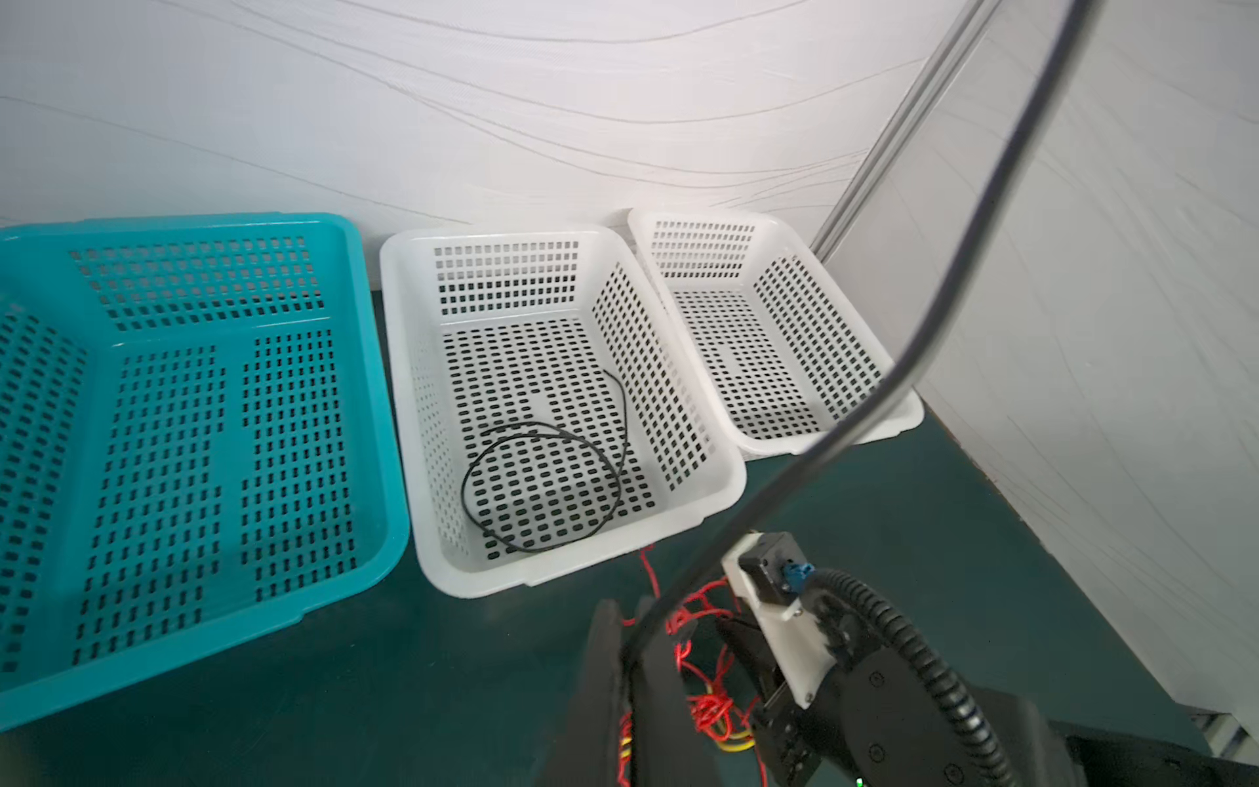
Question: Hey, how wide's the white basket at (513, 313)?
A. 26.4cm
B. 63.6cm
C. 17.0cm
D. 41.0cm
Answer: A. 26.4cm

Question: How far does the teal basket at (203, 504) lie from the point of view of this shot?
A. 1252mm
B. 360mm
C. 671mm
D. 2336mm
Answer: B. 360mm

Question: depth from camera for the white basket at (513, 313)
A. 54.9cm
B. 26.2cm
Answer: A. 54.9cm

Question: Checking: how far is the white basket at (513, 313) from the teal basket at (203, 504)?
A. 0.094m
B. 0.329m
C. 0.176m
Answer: B. 0.329m

